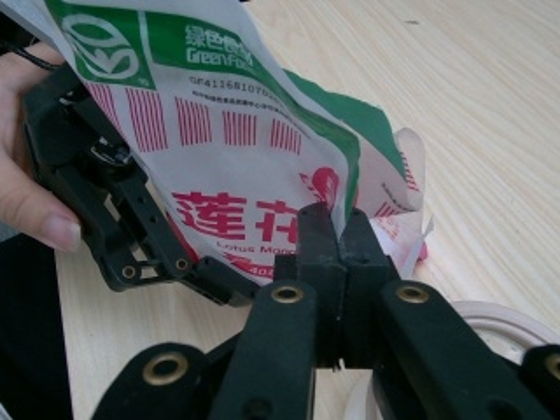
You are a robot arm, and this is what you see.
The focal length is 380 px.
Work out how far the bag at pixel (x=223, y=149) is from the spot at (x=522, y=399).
3.6 in.
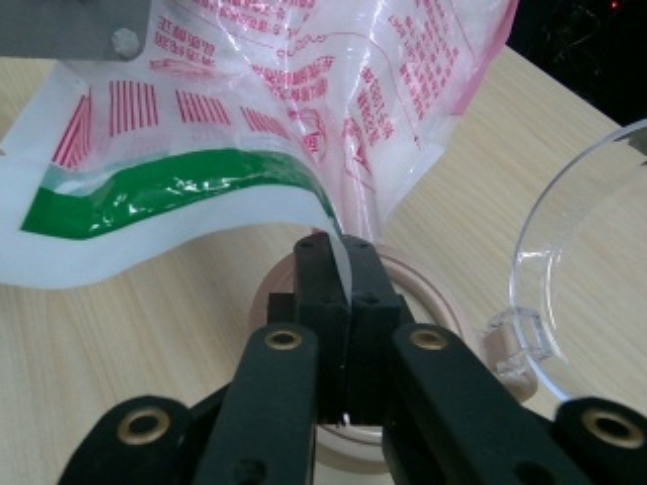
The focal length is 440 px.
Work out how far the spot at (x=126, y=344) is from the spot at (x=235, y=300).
2.4 in.
